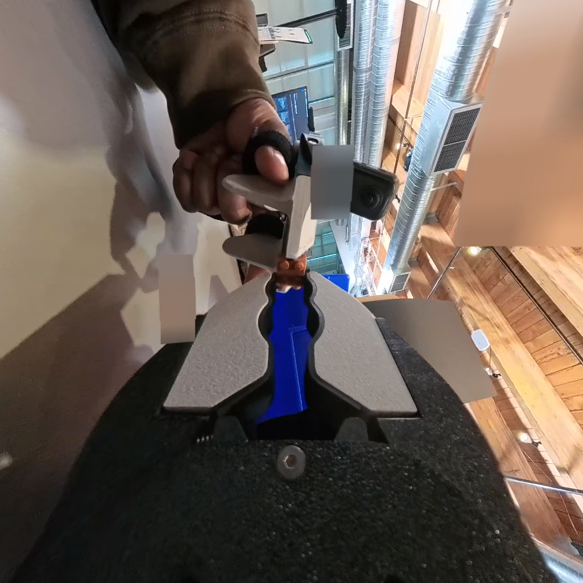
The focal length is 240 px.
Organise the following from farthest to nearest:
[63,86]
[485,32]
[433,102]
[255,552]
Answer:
1. [433,102]
2. [485,32]
3. [63,86]
4. [255,552]

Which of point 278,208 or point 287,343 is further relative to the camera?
point 287,343

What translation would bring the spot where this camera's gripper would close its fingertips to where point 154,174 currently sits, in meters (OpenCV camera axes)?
(-0.112, -0.088, 0.057)

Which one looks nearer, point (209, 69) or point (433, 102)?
point (209, 69)

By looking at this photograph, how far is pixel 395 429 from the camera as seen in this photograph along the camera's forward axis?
0.06 metres

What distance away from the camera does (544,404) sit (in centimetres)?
272.0

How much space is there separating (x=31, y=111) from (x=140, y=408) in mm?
141

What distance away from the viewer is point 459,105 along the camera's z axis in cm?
223.7

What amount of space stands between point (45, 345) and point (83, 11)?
0.21m

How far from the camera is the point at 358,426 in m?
0.06

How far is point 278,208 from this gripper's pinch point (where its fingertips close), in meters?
0.04

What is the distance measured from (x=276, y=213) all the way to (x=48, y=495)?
19.6cm

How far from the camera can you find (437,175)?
298.6cm

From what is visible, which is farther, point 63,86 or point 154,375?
point 63,86

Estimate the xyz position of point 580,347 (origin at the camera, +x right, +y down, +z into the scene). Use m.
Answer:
(2.854, 0.551, 2.418)

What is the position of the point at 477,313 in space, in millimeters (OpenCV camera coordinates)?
(2556, 303, 3367)

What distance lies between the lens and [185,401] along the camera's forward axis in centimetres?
6.4

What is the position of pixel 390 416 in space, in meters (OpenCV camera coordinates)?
(0.025, 0.032, 0.063)

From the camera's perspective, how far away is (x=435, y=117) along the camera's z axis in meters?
2.50

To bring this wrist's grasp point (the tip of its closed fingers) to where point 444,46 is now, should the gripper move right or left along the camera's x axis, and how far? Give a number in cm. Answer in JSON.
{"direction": "right", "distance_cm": 137.8}

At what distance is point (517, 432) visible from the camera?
348.7 cm

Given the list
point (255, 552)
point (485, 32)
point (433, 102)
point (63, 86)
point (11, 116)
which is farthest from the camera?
point (433, 102)

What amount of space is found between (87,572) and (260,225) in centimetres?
18.8

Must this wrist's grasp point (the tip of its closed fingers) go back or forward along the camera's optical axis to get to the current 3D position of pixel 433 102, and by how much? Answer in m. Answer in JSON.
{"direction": "forward", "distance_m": 2.349}

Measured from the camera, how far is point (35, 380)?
88mm

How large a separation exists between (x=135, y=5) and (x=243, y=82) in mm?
76

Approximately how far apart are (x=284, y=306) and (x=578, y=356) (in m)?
3.58
